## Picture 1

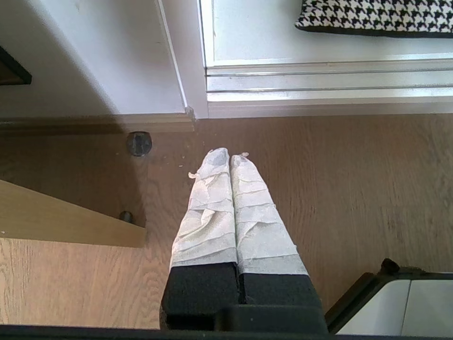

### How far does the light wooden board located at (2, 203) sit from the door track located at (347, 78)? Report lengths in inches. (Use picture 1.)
27.7

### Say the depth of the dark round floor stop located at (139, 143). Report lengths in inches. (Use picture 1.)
28.9

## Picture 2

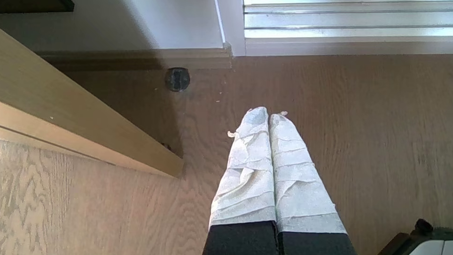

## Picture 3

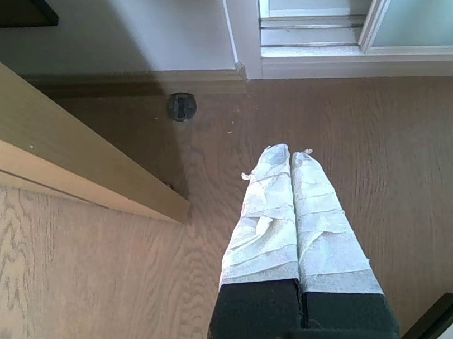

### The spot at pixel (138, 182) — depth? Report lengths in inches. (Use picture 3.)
18.0

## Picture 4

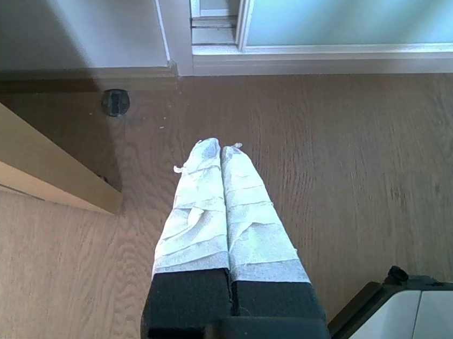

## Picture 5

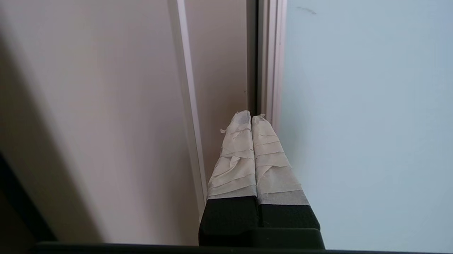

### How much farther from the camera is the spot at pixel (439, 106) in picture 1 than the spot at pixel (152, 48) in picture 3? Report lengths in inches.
4.2

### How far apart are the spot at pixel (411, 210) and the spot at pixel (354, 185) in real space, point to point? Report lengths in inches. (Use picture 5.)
2.8

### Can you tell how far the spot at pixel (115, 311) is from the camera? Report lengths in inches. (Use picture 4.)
25.1

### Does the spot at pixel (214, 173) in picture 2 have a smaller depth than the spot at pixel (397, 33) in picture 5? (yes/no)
no

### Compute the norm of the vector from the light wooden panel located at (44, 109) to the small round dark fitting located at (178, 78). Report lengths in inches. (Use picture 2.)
20.8

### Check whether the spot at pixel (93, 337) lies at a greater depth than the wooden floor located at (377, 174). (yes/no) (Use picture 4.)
no

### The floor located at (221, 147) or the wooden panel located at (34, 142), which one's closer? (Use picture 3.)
wooden panel

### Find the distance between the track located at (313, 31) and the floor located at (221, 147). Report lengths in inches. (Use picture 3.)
11.6

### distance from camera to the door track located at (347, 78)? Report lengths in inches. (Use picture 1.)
28.2

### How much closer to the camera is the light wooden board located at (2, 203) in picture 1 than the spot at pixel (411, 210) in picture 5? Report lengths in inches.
1.3

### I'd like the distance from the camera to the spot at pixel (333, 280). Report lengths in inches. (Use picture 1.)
26.3

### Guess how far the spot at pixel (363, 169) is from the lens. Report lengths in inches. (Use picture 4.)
29.3

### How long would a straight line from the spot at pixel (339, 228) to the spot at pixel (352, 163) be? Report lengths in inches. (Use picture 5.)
3.9

